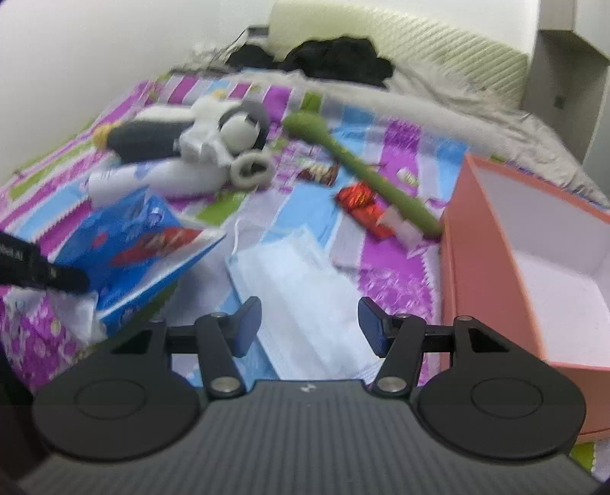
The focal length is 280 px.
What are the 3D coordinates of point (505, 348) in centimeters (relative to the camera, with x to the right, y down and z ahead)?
(5.6, 3.3, 6.2)

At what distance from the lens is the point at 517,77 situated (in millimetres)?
1321

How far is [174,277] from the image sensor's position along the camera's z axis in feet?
0.664

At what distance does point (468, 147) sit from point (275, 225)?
51.3 centimetres

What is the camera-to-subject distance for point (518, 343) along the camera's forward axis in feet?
0.352

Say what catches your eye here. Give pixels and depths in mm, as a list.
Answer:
- pink box [534, 267]: 324 mm
- white mask [305, 274]: 264 mm

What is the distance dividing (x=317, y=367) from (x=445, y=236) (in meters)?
0.225

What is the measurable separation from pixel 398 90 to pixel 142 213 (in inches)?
39.18

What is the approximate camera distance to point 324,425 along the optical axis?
44 mm

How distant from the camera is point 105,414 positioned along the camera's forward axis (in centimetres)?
3.7

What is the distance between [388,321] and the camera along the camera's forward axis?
9.2cm

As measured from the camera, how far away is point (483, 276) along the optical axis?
18.1cm

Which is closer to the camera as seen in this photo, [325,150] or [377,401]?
[377,401]

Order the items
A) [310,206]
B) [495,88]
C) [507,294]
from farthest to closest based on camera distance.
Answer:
[495,88], [310,206], [507,294]

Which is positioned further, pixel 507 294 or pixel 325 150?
pixel 325 150

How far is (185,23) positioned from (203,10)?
0.682 feet

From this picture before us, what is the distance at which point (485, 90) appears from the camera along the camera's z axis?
1.017 metres

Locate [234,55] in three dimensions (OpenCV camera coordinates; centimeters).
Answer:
(-50.5, -119.8, 157.7)
